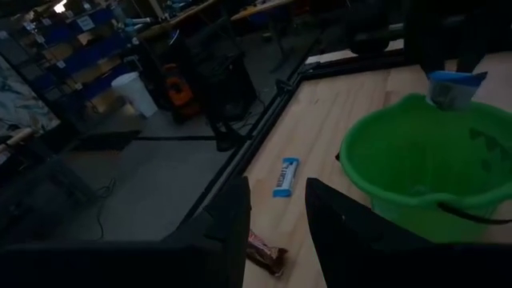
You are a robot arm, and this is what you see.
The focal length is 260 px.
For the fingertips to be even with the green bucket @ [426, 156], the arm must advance 21 cm.
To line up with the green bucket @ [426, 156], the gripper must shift right.
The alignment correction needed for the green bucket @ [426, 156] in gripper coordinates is 21 cm right and 7 cm down.
